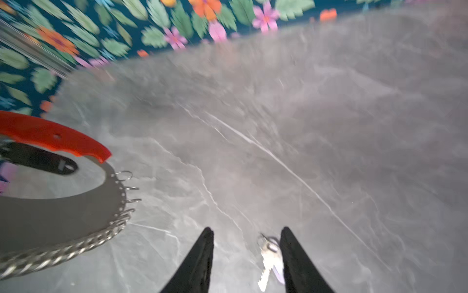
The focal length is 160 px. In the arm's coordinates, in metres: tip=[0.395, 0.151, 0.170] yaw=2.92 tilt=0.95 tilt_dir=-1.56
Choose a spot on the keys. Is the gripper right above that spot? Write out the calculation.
Keys: pixel (269, 259)
Where the gripper would land: (277, 229)
Error right in the picture ≈ -0.013 m
Error up in the picture ≈ -0.032 m
Picture right, in the arm's axes = (cos(yaw), sin(yaw)) = (cos(2.92), sin(2.92)) = (-0.976, 0.220)
Picture up, in the arm's axes = (-sin(yaw), cos(yaw)) = (-0.220, -0.976)
Move = error right · picture right + error up · picture up = -0.013 · (-0.976, 0.220) + (-0.032) · (-0.220, -0.976) = (0.020, 0.028) m
New position = tip + move = (0.395, 0.151) + (0.020, 0.028) = (0.415, 0.179) m
Length of the move = √(0.020² + 0.028²) = 0.034 m
Lined up (within 0.02 m)? 0.034 ≥ 0.02, so no
